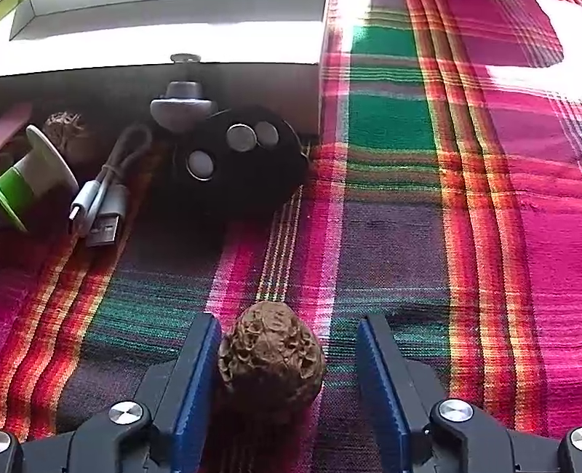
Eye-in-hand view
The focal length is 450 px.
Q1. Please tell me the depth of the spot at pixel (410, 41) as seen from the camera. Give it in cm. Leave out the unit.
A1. 23.2

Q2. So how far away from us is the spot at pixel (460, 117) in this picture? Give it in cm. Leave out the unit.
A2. 18.9

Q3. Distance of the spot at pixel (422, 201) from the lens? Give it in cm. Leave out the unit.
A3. 16.0

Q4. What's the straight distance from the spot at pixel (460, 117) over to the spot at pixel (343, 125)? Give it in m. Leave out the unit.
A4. 0.056

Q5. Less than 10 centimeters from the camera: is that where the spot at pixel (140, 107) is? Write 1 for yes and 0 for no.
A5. 0

